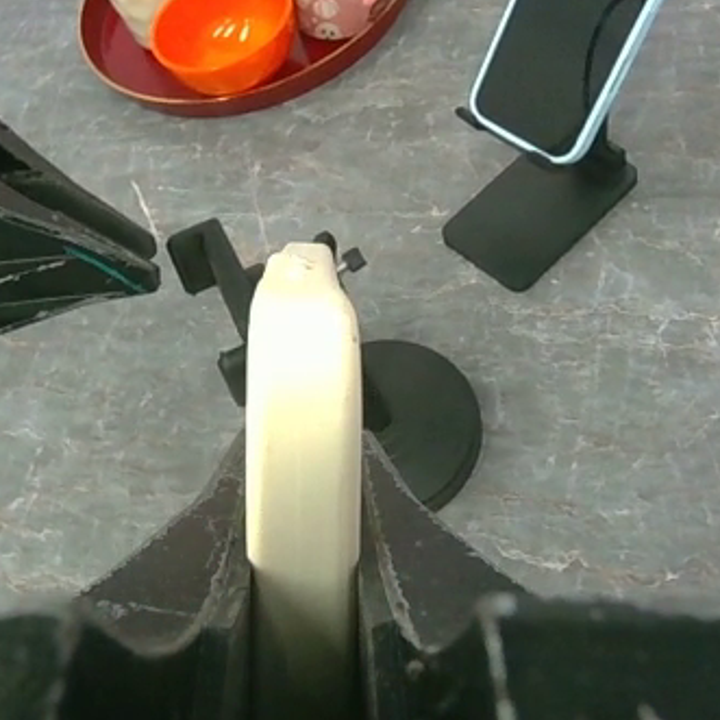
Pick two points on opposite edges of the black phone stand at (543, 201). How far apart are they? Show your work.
True size ≈ 11.3 cm
Edges: (476, 266), (608, 139)
Size in pixels = sqrt((608 - 476)^2 + (266 - 139)^2) = 183 px
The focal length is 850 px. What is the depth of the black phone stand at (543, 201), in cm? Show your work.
Distance = focal length * true size / size in pixels = 850 * 11.3 / 183 = 52.5 cm
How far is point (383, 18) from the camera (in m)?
0.643
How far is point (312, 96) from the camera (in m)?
0.651
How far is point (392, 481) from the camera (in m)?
0.116
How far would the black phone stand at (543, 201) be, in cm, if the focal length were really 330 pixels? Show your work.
Distance = focal length * true size / size in pixels = 330 * 11.3 / 183 = 20.4 cm
